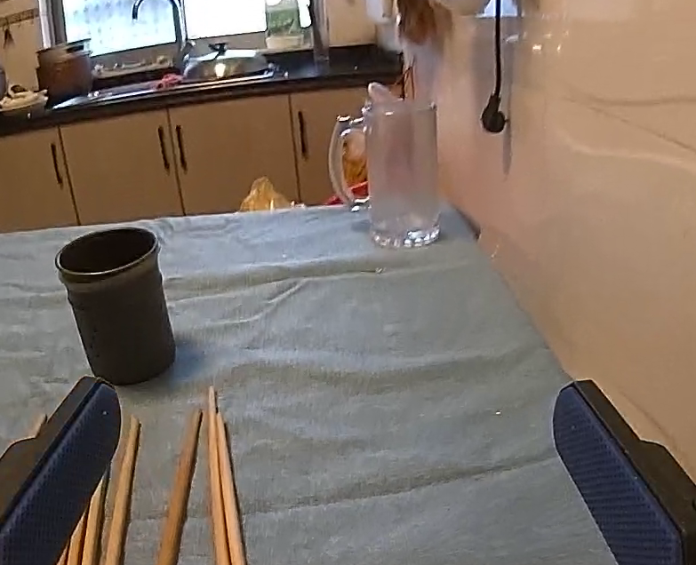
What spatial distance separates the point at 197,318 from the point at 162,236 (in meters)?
0.218

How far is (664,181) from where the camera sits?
1.322 ft

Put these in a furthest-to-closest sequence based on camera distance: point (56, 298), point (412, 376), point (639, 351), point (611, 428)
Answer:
point (56, 298) > point (639, 351) > point (412, 376) > point (611, 428)

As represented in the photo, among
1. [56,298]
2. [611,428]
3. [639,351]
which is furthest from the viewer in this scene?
[56,298]

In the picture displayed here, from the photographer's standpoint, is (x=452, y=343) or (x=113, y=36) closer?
(x=452, y=343)

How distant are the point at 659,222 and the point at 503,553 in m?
0.319

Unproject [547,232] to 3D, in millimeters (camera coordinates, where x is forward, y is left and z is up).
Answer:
(672, -257, 61)

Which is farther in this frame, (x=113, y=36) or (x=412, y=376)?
(x=113, y=36)

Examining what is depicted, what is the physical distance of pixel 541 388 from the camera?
14.30 inches

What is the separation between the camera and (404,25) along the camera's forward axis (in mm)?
1080

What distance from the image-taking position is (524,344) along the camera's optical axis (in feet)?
1.353

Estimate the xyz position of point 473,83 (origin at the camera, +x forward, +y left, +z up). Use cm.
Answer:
(87.4, -21.7, 33.6)

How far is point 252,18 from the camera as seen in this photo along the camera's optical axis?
1944mm

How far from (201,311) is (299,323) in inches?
3.76

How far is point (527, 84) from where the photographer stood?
0.655 m

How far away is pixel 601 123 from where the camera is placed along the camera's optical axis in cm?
49.1

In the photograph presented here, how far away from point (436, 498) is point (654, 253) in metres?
0.302

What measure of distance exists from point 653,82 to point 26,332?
60.9cm

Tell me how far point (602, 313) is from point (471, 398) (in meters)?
0.264

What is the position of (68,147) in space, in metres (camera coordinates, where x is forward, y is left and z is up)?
(1.491, 0.862, 0.399)

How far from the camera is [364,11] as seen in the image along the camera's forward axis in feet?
6.090

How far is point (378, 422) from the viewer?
0.348m

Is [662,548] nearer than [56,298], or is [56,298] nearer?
[662,548]
